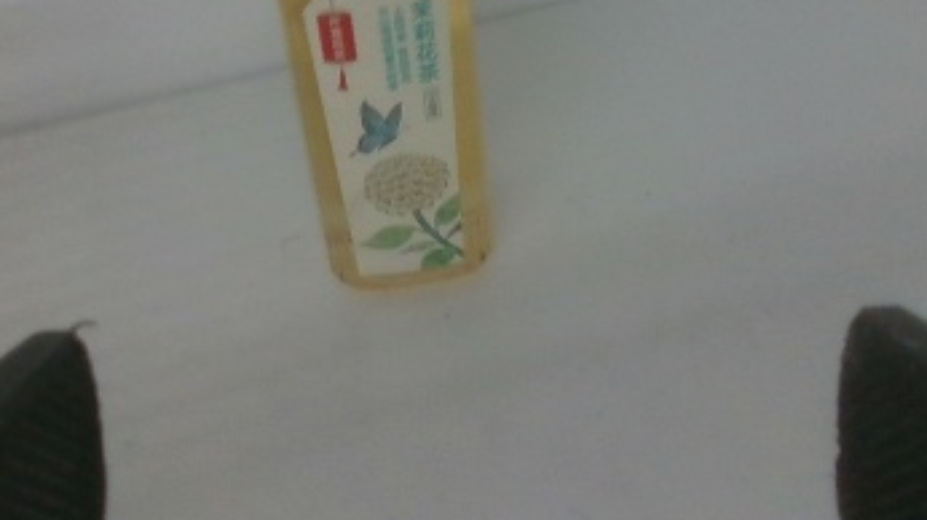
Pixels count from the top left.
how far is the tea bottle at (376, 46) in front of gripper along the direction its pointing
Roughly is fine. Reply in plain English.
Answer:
The axial distance from the jaws to the tea bottle at (376, 46) is 0.26 m.
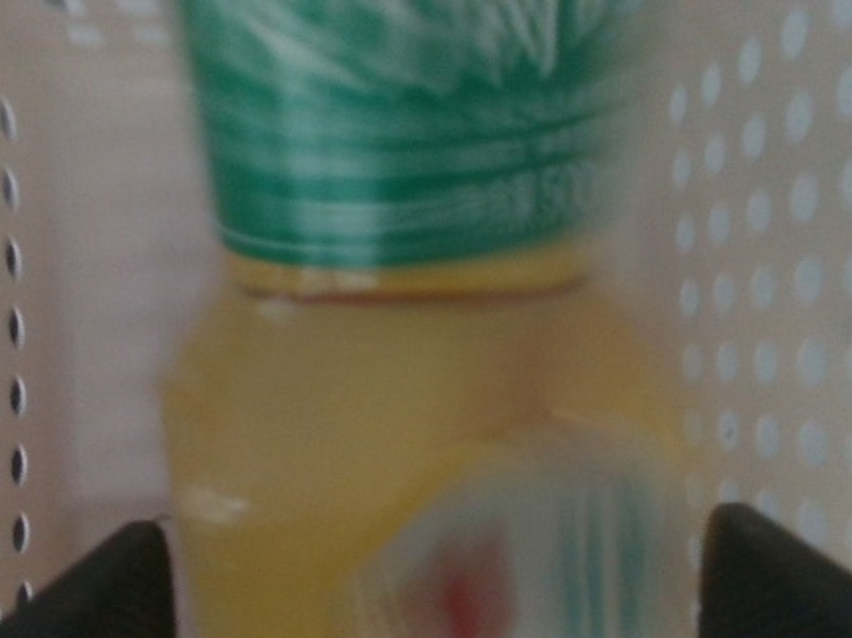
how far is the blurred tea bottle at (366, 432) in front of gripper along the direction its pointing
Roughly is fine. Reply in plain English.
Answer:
The axial distance from the jaws to the blurred tea bottle at (366, 432) is 0.10 m.
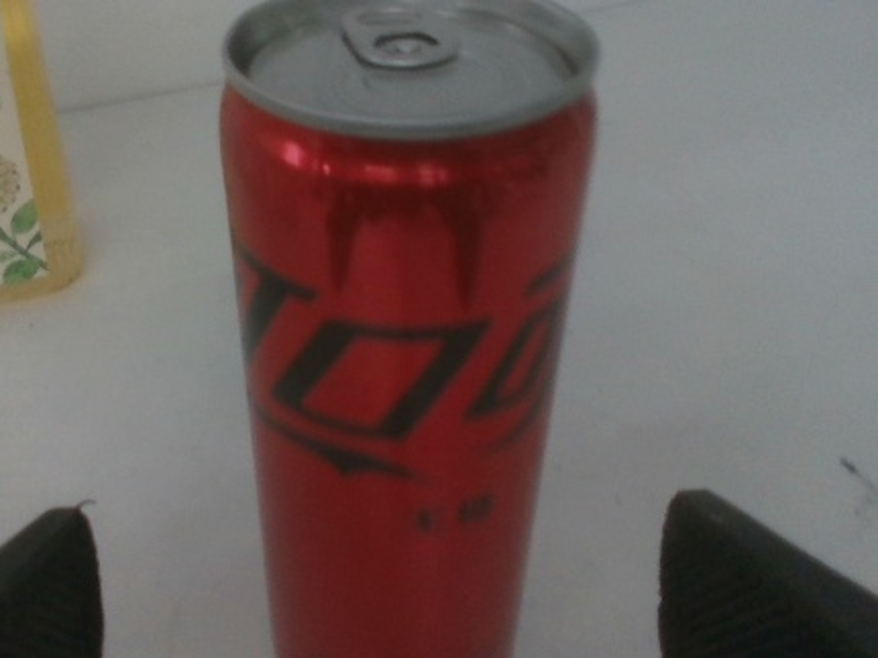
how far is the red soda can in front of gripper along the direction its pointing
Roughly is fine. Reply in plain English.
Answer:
The axial distance from the jaws to the red soda can is 0.03 m.
